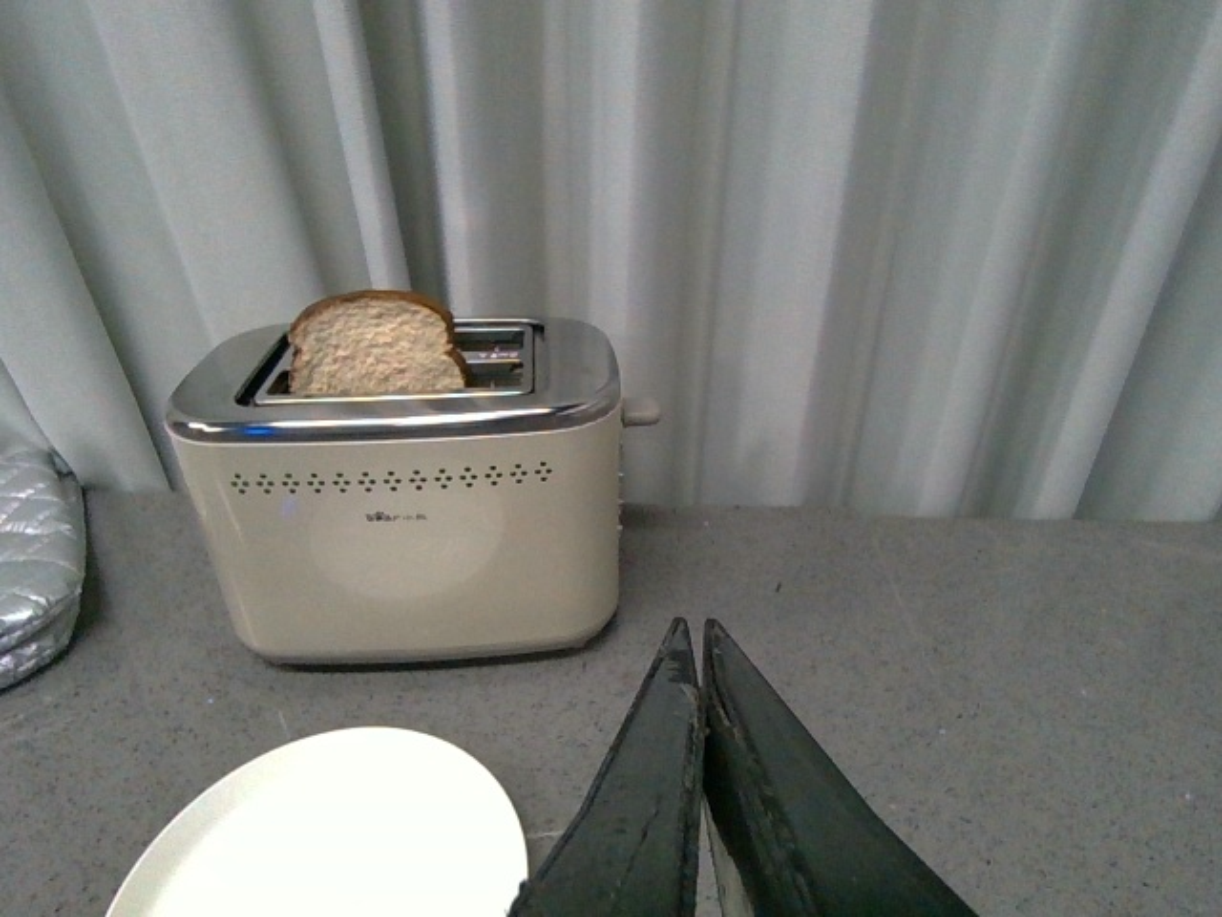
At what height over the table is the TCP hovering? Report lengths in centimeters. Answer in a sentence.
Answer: To bring its tips level with the table, the hand must descend 28.9 centimetres.
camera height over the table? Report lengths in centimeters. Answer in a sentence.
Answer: The camera is 35.9 centimetres above the table.
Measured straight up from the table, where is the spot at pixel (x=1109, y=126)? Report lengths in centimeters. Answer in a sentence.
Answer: Relative to the table, the height of the spot at pixel (x=1109, y=126) is 30.3 centimetres.
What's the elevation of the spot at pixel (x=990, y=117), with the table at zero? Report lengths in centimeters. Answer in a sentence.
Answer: Measured up from the table, the spot at pixel (x=990, y=117) is at 31.0 centimetres.
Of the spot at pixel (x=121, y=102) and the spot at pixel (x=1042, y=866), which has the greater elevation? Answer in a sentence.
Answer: Of the spot at pixel (x=121, y=102) and the spot at pixel (x=1042, y=866), the spot at pixel (x=121, y=102) is higher.
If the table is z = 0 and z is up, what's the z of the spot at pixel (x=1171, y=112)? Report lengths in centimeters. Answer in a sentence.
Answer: Measured up from the table, the spot at pixel (x=1171, y=112) is at 31.4 centimetres.
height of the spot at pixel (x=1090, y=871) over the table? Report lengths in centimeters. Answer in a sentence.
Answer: Measured up from the table, the spot at pixel (x=1090, y=871) is at 0.0 centimetres.
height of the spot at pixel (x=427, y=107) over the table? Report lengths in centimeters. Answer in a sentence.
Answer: Relative to the table, the height of the spot at pixel (x=427, y=107) is 31.3 centimetres.
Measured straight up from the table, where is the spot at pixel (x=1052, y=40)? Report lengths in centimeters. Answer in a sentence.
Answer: The spot at pixel (x=1052, y=40) is 35.5 centimetres above the table.
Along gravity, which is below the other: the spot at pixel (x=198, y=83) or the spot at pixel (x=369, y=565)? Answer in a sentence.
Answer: Of the spot at pixel (x=198, y=83) and the spot at pixel (x=369, y=565), the spot at pixel (x=369, y=565) is lower.
